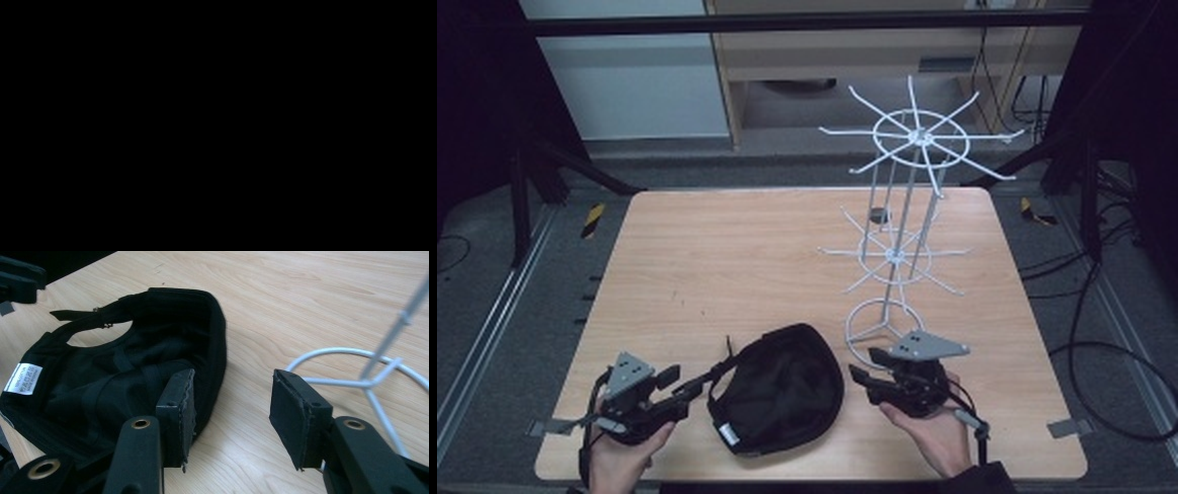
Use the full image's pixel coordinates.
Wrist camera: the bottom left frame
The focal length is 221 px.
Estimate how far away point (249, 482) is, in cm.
16.3
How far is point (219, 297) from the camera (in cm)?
31.9
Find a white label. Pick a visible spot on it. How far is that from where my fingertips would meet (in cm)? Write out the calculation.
Where the fingertips would meet: at (231, 385), depth ~ 11.2 cm
White label: at (23, 376), depth ~ 21.2 cm
Forward = object depth - fingertip depth = 21.2 - 11.2 = 10.0 cm
Right of the fingertips ~ -19.5 cm
Down from the fingertips ~ -0.2 cm
Straight-line distance = sqrt(forward**2 + right**2 + down**2) = sqrt(10.0**2 + (-19.5)**2 + (-0.2)**2) = 21.9 cm
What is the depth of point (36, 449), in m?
0.202
